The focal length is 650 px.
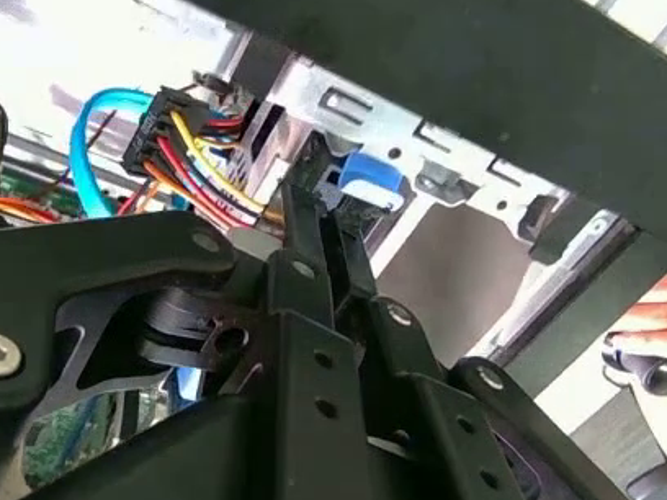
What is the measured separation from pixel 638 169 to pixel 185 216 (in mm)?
113

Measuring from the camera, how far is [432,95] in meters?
0.145

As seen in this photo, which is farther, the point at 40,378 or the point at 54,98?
the point at 54,98

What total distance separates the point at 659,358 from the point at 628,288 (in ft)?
0.884

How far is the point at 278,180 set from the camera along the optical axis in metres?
0.180

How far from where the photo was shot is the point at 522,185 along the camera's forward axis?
0.169 meters

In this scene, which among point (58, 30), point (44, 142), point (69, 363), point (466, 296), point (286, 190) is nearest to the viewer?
point (69, 363)

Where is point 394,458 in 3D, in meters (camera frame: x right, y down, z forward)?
(0.009, 0.029, 0.092)

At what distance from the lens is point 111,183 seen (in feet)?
1.072

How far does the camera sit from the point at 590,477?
4.13 inches

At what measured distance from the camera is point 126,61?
11.70 inches

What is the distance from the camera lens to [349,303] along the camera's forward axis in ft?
0.439

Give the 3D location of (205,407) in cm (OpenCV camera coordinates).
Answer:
(-1.7, 2.0, 8.1)

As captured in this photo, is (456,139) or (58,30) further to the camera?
(58,30)

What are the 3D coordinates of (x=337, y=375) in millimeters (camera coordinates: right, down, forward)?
(0, 17, 90)

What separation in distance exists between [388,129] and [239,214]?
0.045 meters

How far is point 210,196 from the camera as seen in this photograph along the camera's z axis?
168 millimetres

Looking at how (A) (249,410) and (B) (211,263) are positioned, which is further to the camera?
(B) (211,263)

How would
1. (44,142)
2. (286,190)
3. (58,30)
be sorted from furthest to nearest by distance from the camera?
1. (44,142)
2. (58,30)
3. (286,190)

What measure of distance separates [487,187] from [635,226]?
0.039m

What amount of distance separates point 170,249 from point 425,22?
0.072 metres

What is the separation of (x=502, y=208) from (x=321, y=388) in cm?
11.4

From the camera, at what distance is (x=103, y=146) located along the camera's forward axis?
318 millimetres
